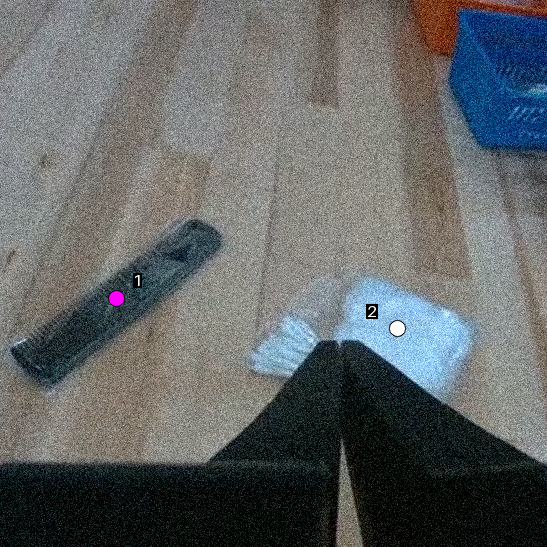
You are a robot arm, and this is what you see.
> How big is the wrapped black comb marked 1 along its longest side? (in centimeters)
12.6 centimeters
